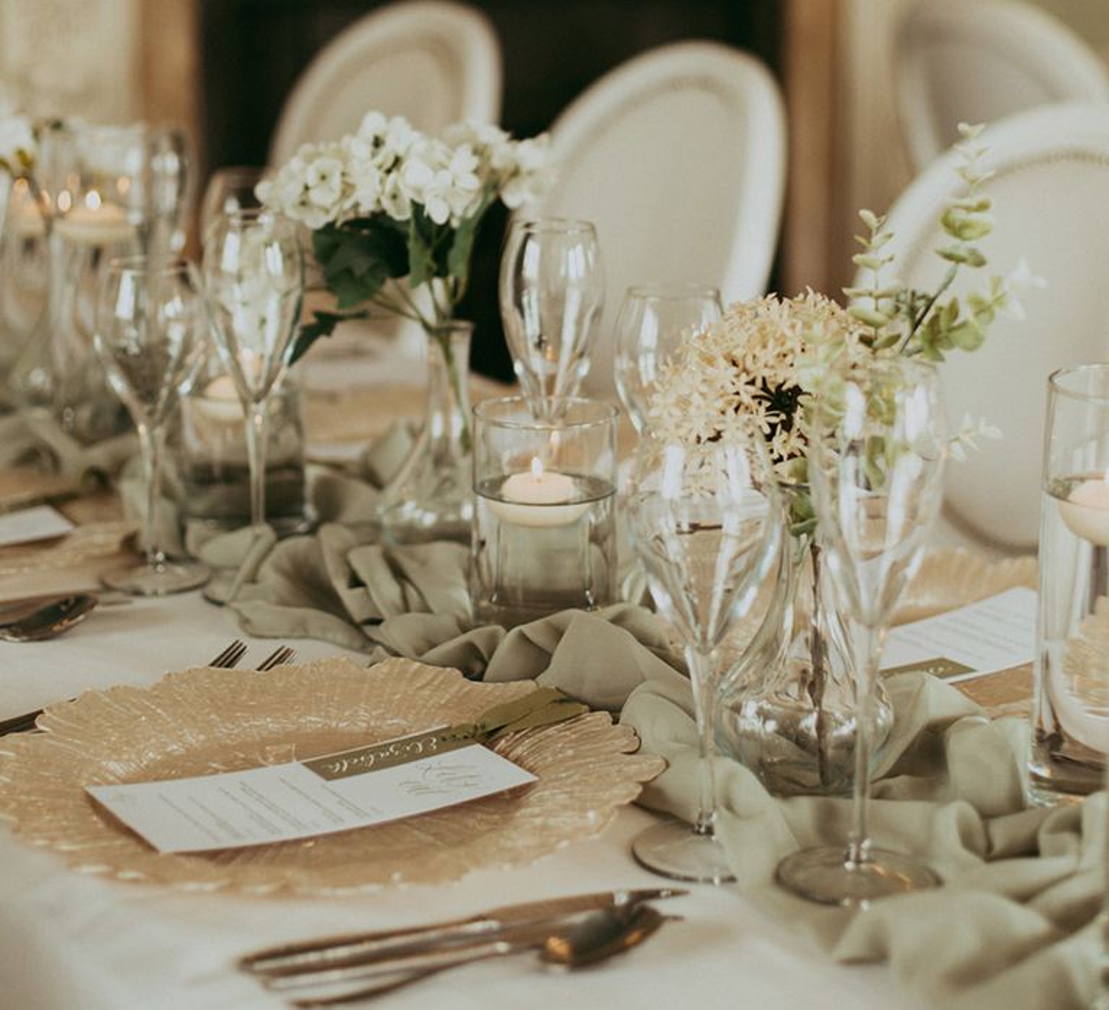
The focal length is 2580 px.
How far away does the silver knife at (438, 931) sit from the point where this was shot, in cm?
Around 111.0 cm.

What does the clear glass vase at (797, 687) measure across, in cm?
About 8.0 cm across.

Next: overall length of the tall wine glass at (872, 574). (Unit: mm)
240 mm.

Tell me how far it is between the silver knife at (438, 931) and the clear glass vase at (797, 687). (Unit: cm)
Straight line: 25.2 cm.

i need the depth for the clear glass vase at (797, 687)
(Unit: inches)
Its depth is about 50.0 in.

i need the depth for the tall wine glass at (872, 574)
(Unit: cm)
About 113.4 cm from the camera.

